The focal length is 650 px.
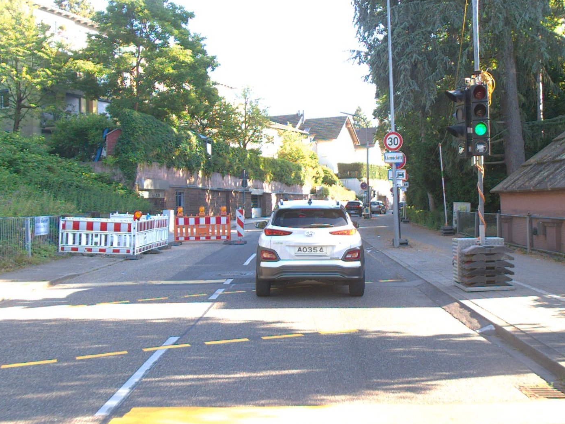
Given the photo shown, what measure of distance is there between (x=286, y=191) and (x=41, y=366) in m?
69.0

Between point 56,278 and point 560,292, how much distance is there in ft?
33.8

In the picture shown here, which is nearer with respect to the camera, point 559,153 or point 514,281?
point 514,281

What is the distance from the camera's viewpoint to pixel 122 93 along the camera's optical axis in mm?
48234

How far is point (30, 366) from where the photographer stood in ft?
21.8

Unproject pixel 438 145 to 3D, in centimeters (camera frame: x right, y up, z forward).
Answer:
(617, 251, 2562)

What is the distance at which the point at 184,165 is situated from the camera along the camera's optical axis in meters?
42.5

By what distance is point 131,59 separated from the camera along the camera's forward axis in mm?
42100

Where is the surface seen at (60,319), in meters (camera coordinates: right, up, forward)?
(-3.14, -1.46, 9.48)

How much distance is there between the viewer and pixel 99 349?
7.30m

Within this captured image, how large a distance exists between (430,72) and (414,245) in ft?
19.7

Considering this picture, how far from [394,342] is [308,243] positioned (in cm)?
301

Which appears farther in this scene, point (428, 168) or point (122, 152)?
point (122, 152)

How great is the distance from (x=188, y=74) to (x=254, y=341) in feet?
116

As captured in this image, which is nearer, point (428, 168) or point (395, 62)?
point (395, 62)

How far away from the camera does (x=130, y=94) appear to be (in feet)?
139

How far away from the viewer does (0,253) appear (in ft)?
52.1

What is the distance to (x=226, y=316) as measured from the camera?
9149 mm

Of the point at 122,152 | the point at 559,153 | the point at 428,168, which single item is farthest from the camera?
the point at 122,152

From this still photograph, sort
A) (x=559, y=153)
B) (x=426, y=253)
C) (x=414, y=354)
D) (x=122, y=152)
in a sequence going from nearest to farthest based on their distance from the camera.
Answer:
(x=414, y=354) → (x=426, y=253) → (x=559, y=153) → (x=122, y=152)

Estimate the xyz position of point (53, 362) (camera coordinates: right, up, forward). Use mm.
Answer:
(-2332, -1468, 6833)

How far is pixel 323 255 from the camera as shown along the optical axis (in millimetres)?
10008

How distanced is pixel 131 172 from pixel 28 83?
1592cm
